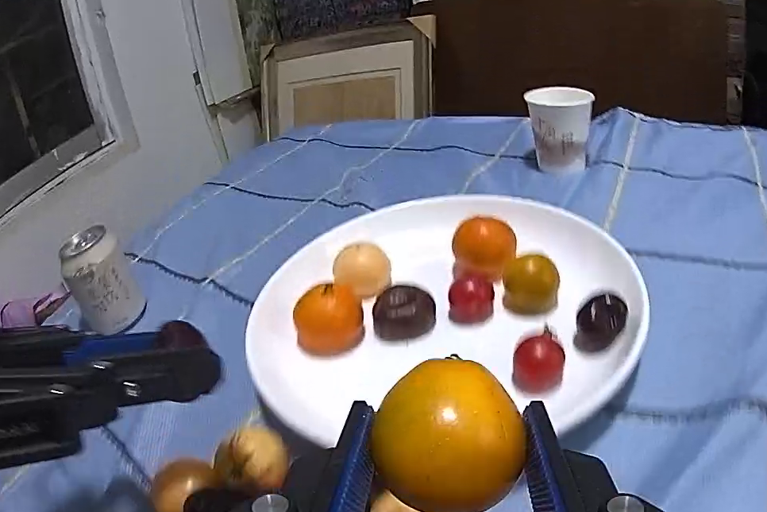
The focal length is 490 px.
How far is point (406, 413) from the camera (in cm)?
10.8
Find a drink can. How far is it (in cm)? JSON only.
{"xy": [102, 281], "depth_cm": 34.8}
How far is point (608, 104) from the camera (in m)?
1.20
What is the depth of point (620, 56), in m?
1.12
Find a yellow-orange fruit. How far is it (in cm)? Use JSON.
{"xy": [449, 438], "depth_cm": 10.2}
